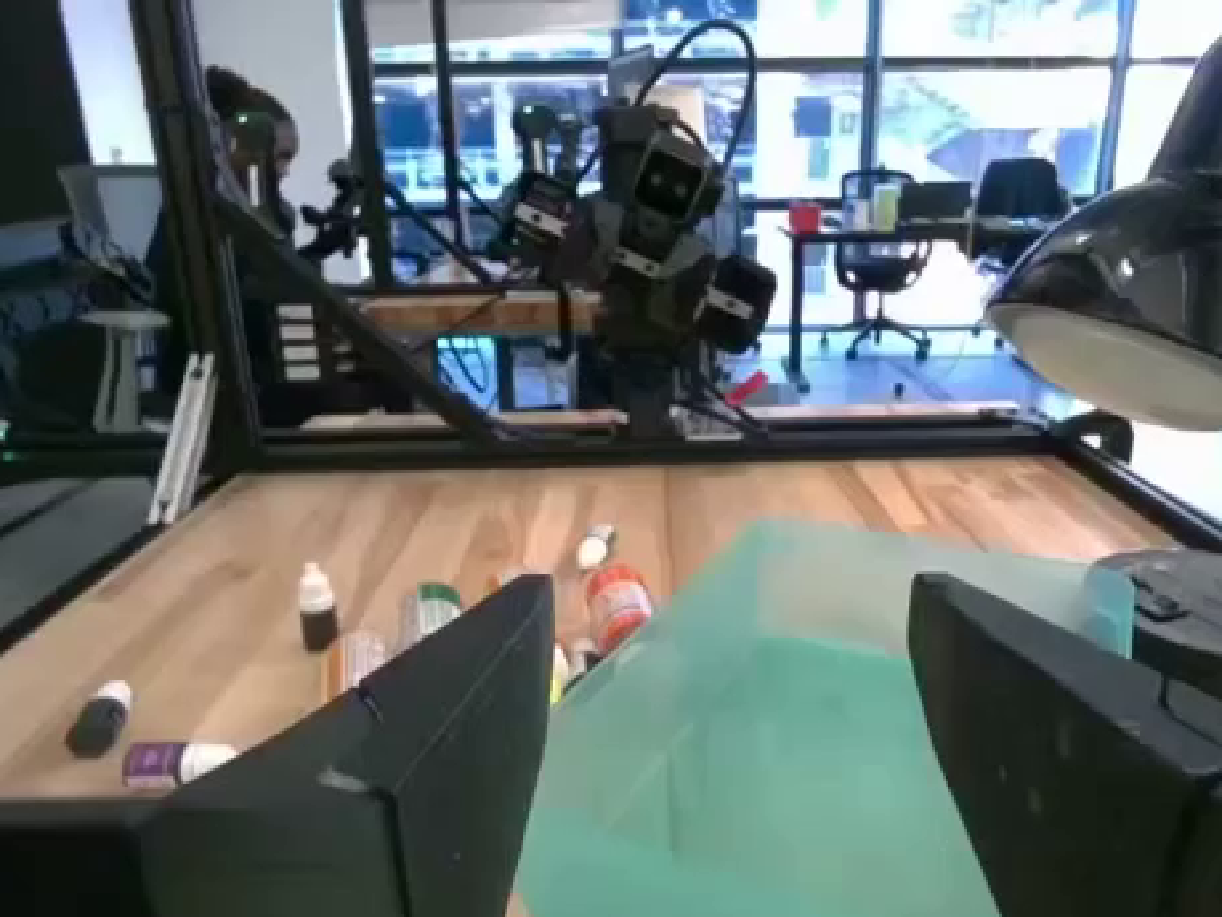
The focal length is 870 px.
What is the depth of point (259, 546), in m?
0.62
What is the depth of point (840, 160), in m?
4.09
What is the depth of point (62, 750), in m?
0.39
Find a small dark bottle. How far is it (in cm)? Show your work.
Position in the image: (314, 607)
Endpoints: (313, 564), (322, 648)
Apparent size = √((322 − 313)² + (648 − 564)²) = 84 px
Actual size ≈ 4.7 cm
Distance = focal length × actual size ÷ apparent size = 870 × 4.7 ÷ 84 = 48.7 cm
